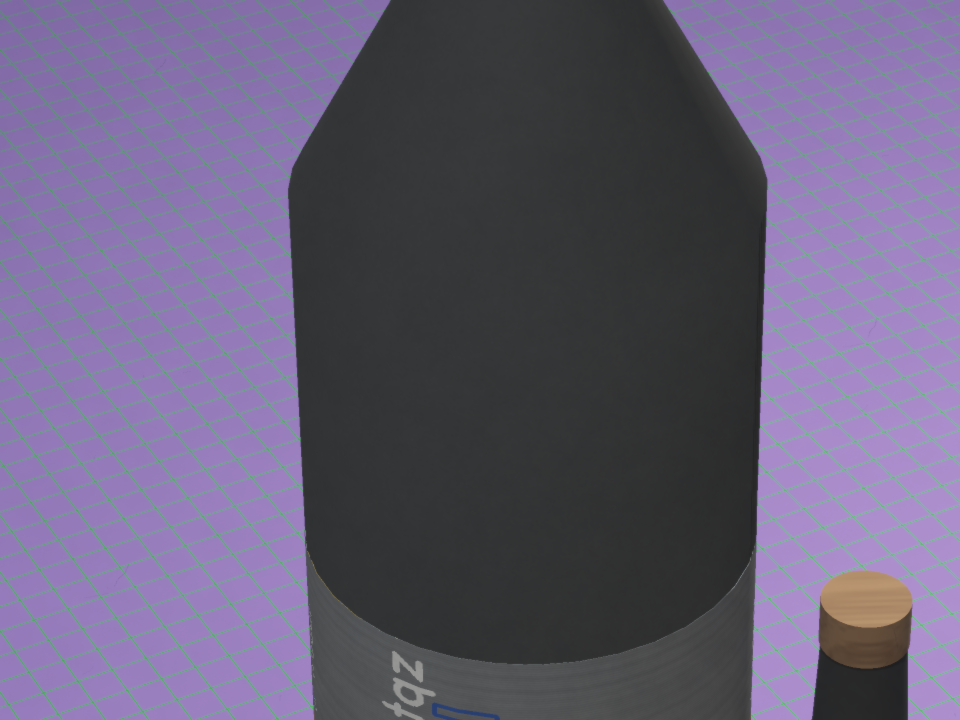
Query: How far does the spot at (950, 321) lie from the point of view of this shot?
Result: 1.8 m.
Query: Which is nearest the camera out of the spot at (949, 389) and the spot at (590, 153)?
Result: The spot at (590, 153).
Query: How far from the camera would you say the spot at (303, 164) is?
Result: 0.7 m.
